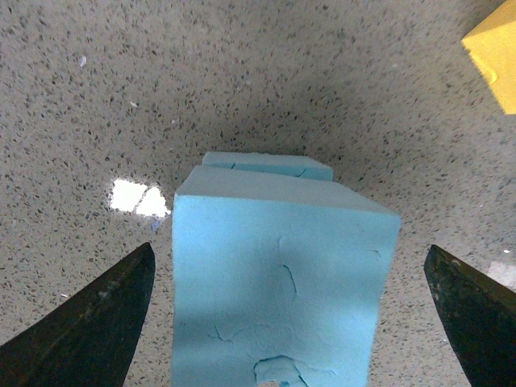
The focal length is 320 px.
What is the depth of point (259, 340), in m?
0.089
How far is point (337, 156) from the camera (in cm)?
19.9
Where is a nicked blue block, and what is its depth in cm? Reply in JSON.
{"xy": [282, 257], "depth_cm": 8.5}
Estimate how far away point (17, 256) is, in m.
0.190
